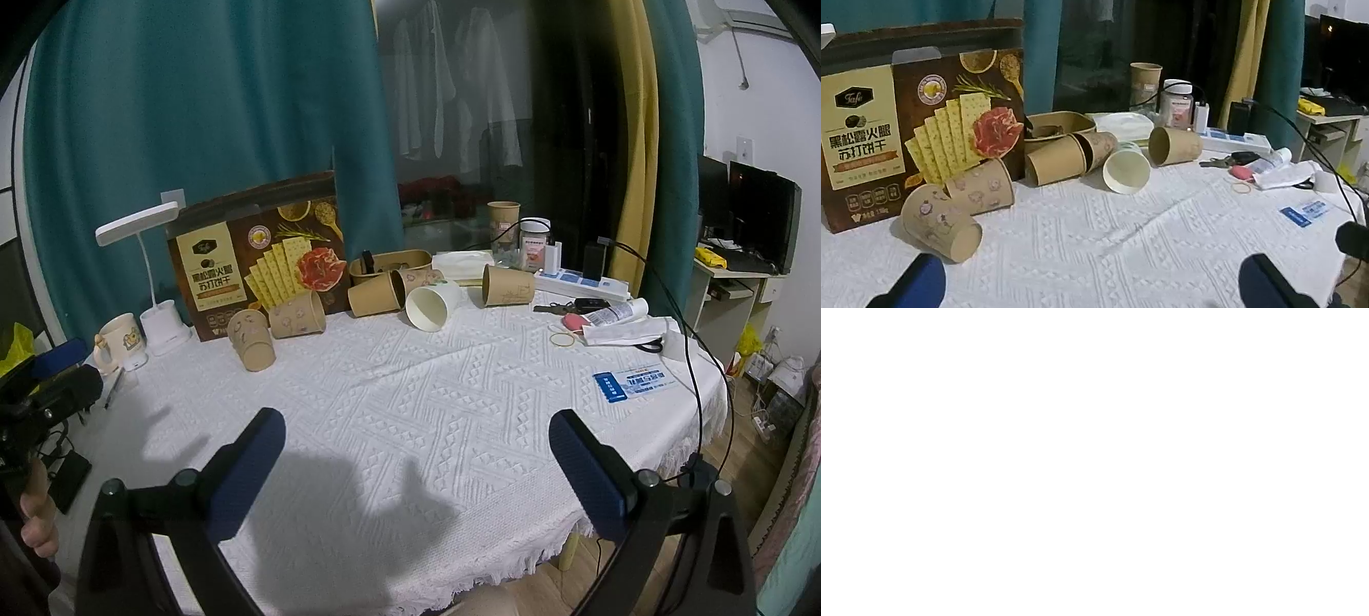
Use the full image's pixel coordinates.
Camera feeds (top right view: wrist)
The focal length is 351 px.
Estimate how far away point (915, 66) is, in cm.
40.2
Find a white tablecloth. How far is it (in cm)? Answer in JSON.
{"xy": [1095, 307], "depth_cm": 34.0}
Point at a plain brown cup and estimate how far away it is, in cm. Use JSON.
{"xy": [1054, 159], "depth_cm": 55.2}
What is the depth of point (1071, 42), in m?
1.424
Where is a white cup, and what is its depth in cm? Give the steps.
Pixel: (1127, 166)
Edges: (1103, 165), (1149, 177)
Size in pixels = sqrt((1149 - 1103)^2 + (177 - 165)^2) = 48 px
Physical size: about 7.5 cm
Depth = focal length * physical size / size in pixels = 351 * 7.5 / 48 = 54.8 cm
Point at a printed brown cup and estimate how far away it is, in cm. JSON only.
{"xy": [940, 231], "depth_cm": 36.2}
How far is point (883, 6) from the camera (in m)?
0.438
